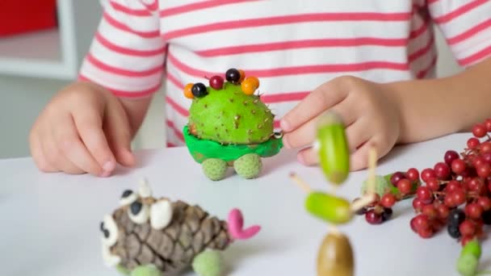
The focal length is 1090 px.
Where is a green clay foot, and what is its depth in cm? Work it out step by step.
Pixel: (248, 165)
Opposite edges: (233, 168), (262, 163)
Span in pixels = √((262 − 233)² + (168 − 163)²) = 29 px
Actual span ≈ 2.0 cm
Depth = focal length × actual span ÷ span in pixels = 1090 × 2.0 ÷ 29 = 75.2 cm
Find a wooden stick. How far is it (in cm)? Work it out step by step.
Pixel: (371, 170)
Opposite edges: (371, 193), (373, 147)
Span in pixels = √((373 − 371)² + (193 − 147)²) = 46 px
Actual span ≈ 2.2 cm
Depth = focal length × actual span ÷ span in pixels = 1090 × 2.2 ÷ 46 = 52.1 cm
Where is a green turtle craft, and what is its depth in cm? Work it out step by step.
Pixel: (229, 126)
Opposite edges: (216, 76), (244, 177)
Span in pixels = √((244 − 216)² + (177 − 76)²) = 105 px
Actual span ≈ 7.4 cm
Depth = focal length × actual span ÷ span in pixels = 1090 × 7.4 ÷ 105 = 76.8 cm
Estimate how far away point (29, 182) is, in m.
0.78
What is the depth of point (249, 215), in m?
0.70
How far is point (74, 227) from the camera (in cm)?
69.2
